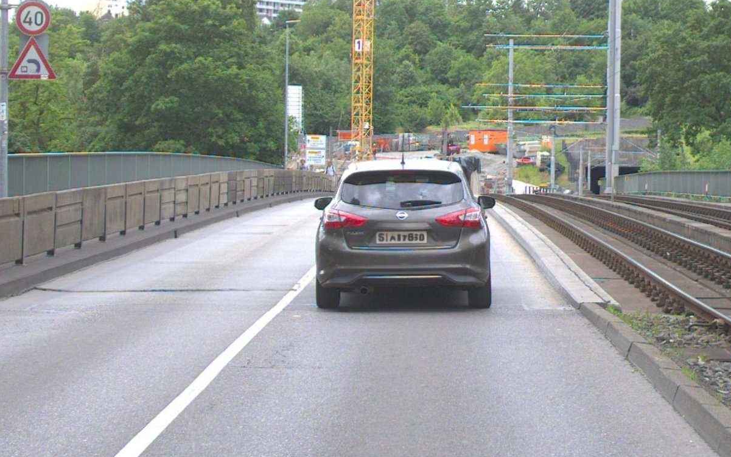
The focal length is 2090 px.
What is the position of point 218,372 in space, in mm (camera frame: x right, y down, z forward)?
(-1042, 1018, 14848)

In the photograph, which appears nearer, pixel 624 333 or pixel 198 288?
pixel 624 333

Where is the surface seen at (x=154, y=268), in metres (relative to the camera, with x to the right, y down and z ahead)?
(-2.73, 0.51, 27.23)

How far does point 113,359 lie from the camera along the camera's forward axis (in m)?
15.9

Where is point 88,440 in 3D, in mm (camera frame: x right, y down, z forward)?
(-1520, 1157, 11543)

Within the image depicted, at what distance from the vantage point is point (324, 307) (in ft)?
69.3

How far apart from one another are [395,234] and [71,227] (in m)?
8.36

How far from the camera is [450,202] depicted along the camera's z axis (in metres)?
20.0

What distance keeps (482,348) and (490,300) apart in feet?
11.9

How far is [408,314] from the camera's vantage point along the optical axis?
20.3 m

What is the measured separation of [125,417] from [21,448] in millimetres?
1398

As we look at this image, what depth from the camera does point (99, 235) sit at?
29.5 metres

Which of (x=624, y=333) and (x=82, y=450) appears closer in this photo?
(x=82, y=450)

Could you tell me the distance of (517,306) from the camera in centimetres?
2120

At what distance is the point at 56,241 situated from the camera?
2624 cm

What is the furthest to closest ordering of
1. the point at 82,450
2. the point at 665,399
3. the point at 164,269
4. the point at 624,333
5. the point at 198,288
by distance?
the point at 164,269 → the point at 198,288 → the point at 624,333 → the point at 665,399 → the point at 82,450

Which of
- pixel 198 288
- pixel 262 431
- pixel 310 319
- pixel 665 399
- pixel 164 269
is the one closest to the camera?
pixel 262 431

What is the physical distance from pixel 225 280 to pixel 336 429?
1289 cm

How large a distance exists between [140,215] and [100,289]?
935cm

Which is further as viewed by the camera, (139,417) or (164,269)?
(164,269)

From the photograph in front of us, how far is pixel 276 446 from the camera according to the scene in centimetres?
1129

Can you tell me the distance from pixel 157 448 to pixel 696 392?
142 inches

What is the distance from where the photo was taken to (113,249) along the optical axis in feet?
95.0
